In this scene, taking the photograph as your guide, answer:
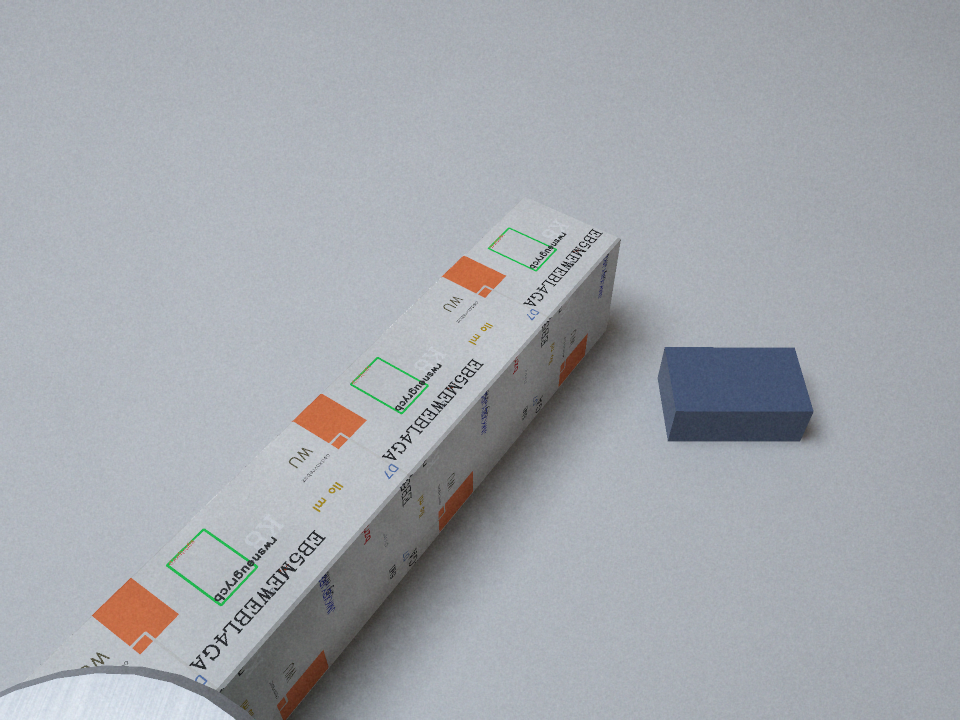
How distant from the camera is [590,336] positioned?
0.313 metres

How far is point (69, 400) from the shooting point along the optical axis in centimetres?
30.6

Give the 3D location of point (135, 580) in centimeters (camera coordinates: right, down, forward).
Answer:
(-8.0, 5.1, 21.5)

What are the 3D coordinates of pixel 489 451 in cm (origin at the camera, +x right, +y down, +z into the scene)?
(0.3, 2.8, 27.8)

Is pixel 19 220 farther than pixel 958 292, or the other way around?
pixel 19 220

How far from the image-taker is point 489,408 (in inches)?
10.28

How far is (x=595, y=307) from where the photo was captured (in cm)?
30.4

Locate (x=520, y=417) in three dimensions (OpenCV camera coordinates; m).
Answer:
(0.013, 0.018, 0.288)

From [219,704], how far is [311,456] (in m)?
0.111

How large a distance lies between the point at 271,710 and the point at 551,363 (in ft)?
0.425

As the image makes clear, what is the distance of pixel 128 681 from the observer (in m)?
0.132

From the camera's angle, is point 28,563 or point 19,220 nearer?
point 28,563

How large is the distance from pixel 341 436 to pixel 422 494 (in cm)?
2.7

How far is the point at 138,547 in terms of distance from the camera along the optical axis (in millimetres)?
270

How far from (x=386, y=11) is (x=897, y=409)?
31.6 centimetres

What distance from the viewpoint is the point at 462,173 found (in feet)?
1.263

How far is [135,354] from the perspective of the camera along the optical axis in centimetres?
31.9

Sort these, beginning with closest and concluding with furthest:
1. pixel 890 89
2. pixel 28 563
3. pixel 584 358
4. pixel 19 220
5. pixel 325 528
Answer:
pixel 325 528, pixel 28 563, pixel 584 358, pixel 19 220, pixel 890 89

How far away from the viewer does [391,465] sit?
23.6 cm

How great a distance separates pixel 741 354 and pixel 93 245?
0.244 meters

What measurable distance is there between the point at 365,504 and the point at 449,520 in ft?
0.170

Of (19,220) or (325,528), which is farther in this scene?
(19,220)

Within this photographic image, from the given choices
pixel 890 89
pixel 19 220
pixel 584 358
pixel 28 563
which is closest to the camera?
pixel 28 563
